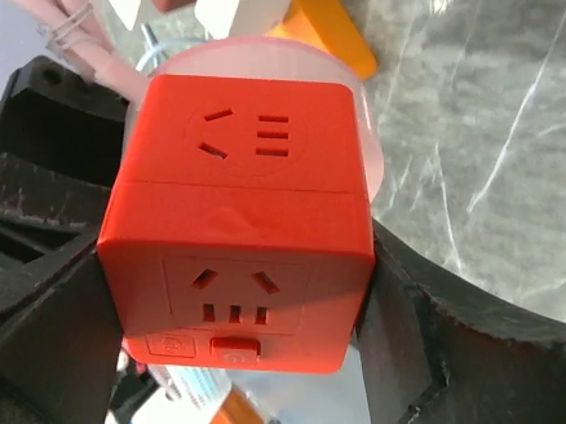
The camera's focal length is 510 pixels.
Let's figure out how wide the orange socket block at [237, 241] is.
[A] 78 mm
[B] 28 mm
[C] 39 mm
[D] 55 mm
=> D
